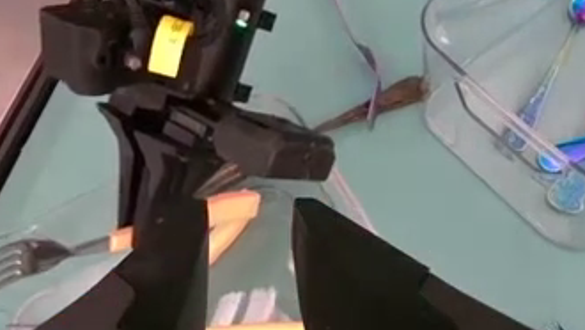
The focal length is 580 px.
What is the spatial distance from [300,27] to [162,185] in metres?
0.237

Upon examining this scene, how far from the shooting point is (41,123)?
0.461 metres

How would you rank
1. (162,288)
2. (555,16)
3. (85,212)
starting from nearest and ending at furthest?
(162,288), (85,212), (555,16)

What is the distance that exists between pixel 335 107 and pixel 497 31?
141 mm

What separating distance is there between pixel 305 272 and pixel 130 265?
0.033 meters

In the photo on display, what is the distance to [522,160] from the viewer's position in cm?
42.6

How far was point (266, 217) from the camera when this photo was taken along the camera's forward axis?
0.416 metres

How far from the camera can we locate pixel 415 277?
78mm

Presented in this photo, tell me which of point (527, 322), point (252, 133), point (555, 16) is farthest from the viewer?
point (555, 16)

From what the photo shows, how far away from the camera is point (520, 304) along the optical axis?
0.388 metres

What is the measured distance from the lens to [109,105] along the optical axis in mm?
301

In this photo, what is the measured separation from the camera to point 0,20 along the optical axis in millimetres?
1609

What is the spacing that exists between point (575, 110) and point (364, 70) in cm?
14.8

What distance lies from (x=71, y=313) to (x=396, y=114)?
0.401 metres

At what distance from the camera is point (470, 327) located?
0.066 m

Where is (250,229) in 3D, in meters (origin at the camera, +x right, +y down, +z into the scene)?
(-0.031, 0.045, 0.413)

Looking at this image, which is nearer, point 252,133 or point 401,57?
point 252,133

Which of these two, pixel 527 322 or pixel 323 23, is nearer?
pixel 527 322

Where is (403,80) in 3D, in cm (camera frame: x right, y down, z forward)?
(8.2, -6.5, 45.4)

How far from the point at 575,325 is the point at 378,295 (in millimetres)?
356

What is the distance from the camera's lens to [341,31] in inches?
18.97

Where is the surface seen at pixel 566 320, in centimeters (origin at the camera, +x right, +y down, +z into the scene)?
(16.1, 9.2, 38.4)
